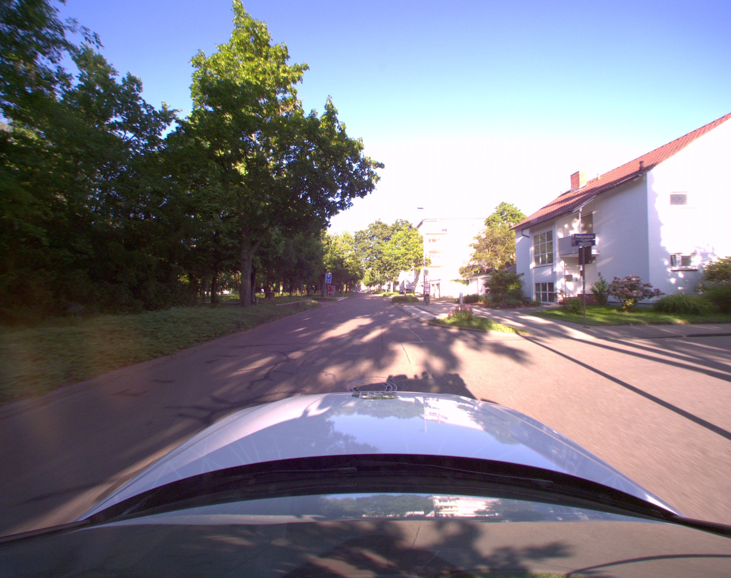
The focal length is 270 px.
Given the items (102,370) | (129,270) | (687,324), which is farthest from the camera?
(129,270)

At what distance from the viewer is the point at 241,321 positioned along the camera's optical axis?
1059 cm

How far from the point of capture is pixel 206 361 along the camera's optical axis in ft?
20.2

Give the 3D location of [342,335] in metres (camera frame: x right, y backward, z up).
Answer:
(-0.93, -8.98, -1.55)

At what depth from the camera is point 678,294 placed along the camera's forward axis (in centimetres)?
1176

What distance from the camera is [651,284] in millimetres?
12800

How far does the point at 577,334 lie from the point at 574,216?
11901 mm

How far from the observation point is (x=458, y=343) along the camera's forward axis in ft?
24.6

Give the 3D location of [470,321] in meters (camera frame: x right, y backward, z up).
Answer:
(3.89, -10.68, -1.31)

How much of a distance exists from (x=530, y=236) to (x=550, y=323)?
11.4 m

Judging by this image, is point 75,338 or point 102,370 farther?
point 75,338

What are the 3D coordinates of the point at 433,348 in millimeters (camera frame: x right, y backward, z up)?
(1581, -6928, -1535)

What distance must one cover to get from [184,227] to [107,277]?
4.23 m

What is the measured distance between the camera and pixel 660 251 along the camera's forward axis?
1279 cm

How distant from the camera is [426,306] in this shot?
20199 mm

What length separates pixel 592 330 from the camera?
9011 mm

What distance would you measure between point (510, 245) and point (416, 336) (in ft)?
115

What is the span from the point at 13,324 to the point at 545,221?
85.0ft

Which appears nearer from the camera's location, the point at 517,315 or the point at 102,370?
the point at 102,370

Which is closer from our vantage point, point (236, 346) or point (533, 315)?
point (236, 346)

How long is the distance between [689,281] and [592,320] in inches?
279

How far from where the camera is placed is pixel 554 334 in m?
8.55

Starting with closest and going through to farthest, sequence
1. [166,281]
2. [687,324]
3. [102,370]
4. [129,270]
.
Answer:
[102,370] → [687,324] → [129,270] → [166,281]
